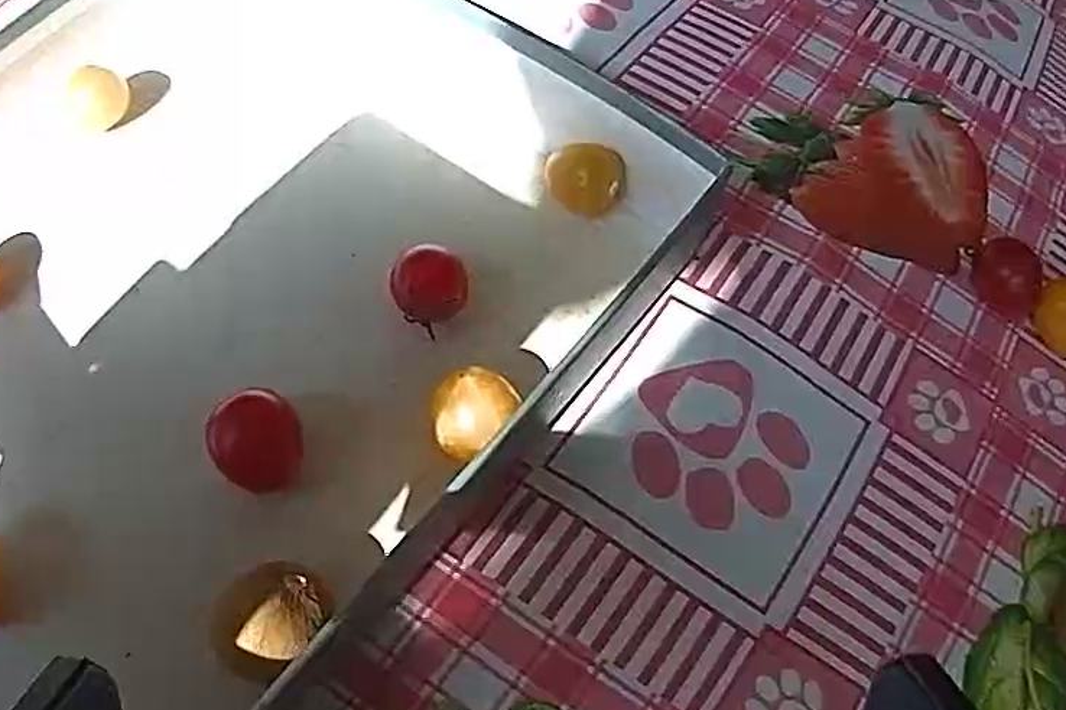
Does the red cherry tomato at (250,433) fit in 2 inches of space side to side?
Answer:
yes
